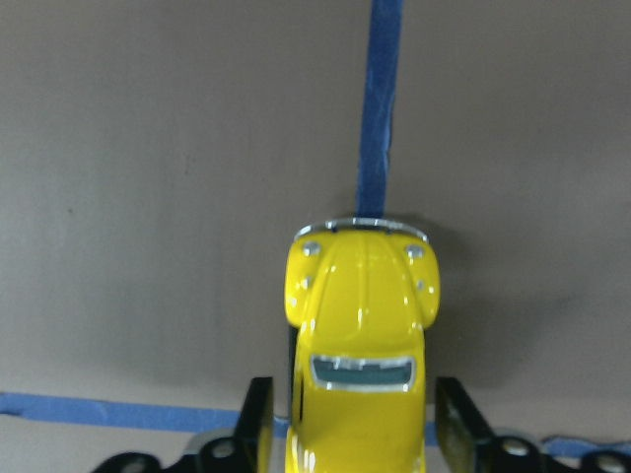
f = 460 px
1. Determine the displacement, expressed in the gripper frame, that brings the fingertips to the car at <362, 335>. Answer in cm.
right by 0.1, up by 3.2 and back by 2.4
